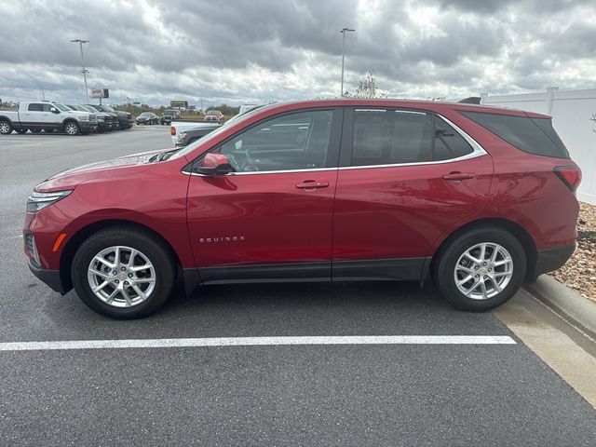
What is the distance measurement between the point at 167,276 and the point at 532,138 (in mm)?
3257

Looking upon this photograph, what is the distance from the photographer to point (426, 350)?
3104mm

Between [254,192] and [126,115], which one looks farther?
[126,115]

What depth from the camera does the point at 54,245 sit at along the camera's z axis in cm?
331

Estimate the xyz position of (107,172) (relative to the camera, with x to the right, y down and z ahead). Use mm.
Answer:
(-1526, -407, 3412)

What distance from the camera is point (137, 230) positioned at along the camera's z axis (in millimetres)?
3363

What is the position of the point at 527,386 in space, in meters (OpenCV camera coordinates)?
(1.47, 1.04, 2.73)

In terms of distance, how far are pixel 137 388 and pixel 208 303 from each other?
1.22 metres

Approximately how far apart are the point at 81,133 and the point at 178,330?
2710 centimetres

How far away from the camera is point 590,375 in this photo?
2848 mm

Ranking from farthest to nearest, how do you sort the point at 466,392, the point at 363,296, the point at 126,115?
the point at 126,115, the point at 363,296, the point at 466,392

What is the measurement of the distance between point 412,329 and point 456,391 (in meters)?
0.77

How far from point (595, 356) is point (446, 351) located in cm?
106

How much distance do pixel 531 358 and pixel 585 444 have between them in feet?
2.68

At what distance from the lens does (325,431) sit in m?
2.31

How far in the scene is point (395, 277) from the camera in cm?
358

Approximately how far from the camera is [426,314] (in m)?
3.65

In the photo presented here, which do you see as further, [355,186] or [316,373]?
[355,186]

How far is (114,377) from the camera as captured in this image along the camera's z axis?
2.77m

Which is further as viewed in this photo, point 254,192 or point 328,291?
point 328,291

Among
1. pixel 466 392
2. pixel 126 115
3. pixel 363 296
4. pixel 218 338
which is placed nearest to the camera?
pixel 466 392

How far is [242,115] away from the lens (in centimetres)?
386

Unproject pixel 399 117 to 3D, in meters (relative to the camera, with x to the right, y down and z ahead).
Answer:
(0.84, -0.88, 3.53)
